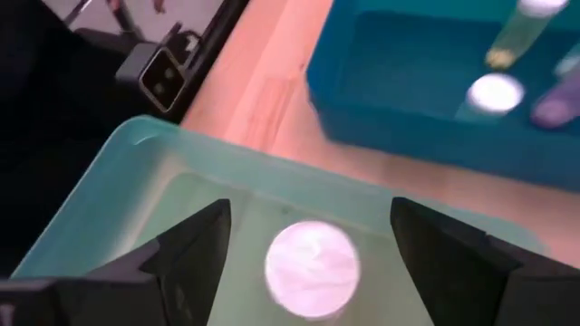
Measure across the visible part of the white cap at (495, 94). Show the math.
Actual size: about 2.6 cm
Edges: (479, 78), (510, 109)
Apparent size = sqrt((510 - 479)^2 + (109 - 78)^2) = 44 px
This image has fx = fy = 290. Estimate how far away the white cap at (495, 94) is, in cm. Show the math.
Depth = focal length * actual size / apparent size = 290 * 2.6 / 44 = 17.1 cm
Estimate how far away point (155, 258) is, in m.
0.062
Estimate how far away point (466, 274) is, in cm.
7.0
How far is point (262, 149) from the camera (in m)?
0.265
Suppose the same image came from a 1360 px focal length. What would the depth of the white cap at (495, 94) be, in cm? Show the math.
Depth = focal length * actual size / apparent size = 1360 * 2.6 / 44 = 80.4 cm
